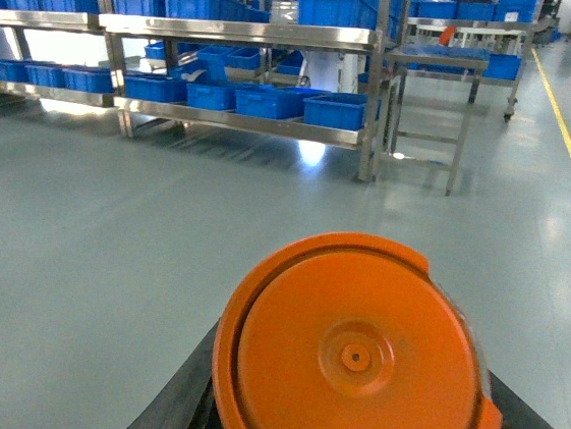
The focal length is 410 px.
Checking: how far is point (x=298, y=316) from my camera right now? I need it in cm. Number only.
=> 6.8
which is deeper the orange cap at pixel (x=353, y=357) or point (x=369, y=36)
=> point (x=369, y=36)
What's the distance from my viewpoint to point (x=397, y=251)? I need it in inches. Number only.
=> 2.8
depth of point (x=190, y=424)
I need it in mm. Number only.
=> 63
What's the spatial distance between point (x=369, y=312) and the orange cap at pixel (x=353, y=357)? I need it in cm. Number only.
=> 0.8
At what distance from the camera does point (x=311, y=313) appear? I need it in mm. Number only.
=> 68
